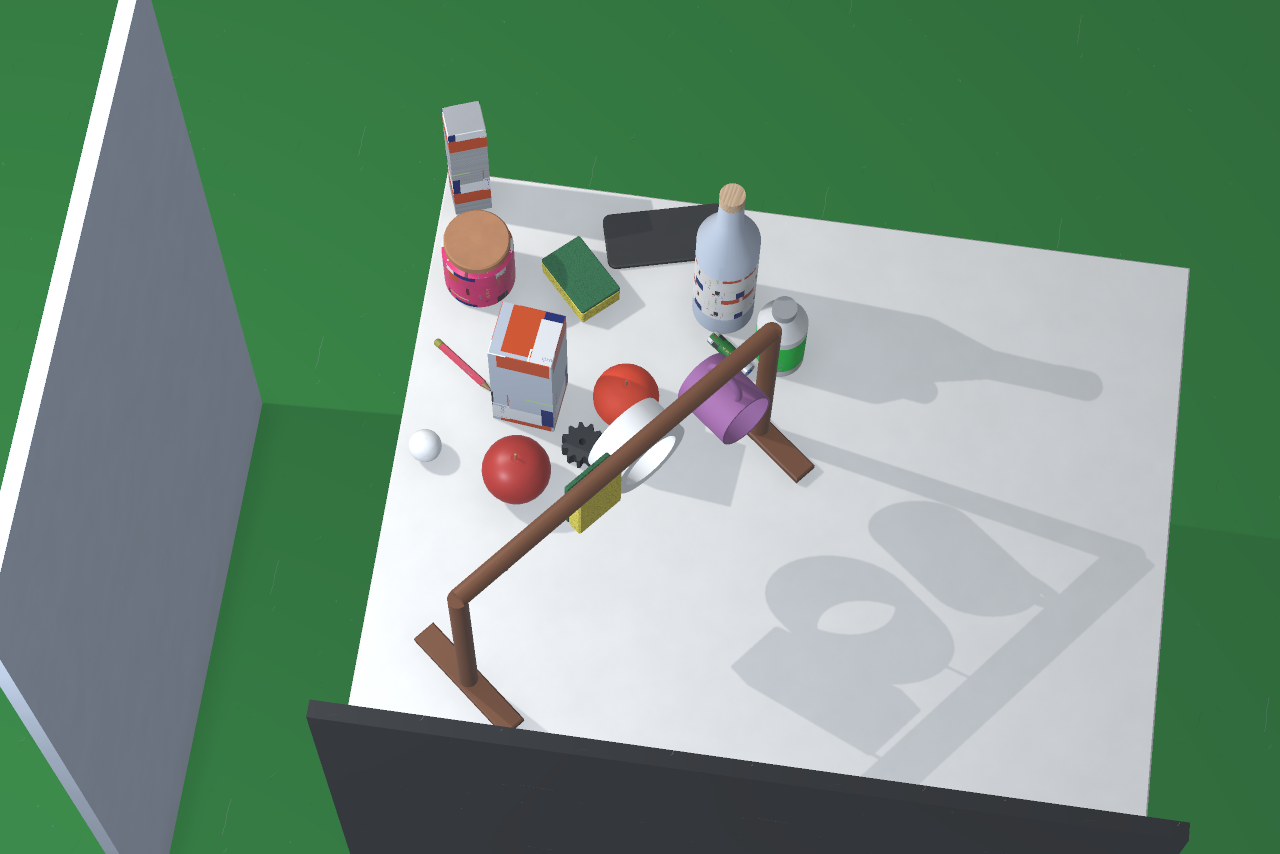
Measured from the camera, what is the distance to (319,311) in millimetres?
4618

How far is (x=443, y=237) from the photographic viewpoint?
3.58 meters

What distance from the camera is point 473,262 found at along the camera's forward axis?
11.635 ft

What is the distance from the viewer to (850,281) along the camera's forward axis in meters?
3.66

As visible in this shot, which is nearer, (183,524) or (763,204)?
(183,524)

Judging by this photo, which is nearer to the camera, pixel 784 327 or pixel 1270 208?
pixel 784 327

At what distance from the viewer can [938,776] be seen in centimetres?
342.1

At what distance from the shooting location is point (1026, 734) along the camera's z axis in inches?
135.50

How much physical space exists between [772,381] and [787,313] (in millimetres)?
112

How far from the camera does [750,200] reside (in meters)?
4.70

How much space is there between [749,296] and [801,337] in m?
0.09

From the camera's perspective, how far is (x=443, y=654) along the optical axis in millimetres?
3458

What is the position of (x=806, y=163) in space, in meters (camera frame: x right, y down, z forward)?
(0.266, -0.421, 4.726)

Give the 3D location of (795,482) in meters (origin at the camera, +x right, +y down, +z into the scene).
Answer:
(0.187, 0.067, 3.555)

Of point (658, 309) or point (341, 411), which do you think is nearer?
point (658, 309)

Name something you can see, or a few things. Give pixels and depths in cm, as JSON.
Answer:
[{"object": "mug", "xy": [728, 403], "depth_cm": 332.9}, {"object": "box", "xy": [528, 366], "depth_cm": 341.1}]

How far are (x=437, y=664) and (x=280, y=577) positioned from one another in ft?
3.40

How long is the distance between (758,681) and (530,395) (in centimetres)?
43.0
